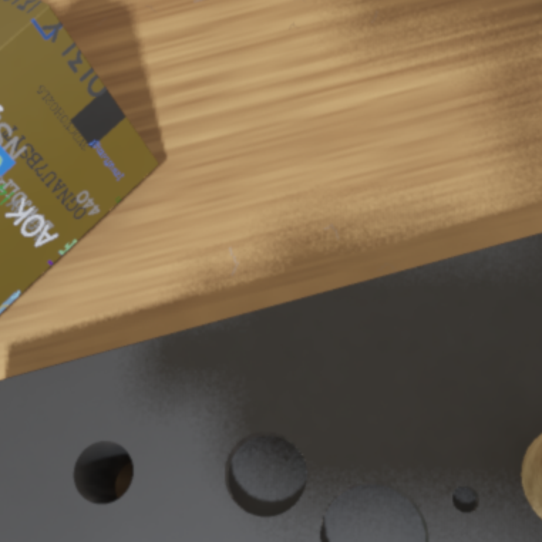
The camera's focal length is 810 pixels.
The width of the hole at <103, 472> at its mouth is 0.019 m.
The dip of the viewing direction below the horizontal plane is 70°.
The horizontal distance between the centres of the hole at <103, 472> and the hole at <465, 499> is 0.106 m.
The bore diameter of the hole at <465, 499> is 0.008 m.
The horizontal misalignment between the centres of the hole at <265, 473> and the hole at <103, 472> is 0.049 m.
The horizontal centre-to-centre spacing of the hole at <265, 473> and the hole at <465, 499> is 0.058 m.
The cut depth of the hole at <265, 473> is 0.009 m.
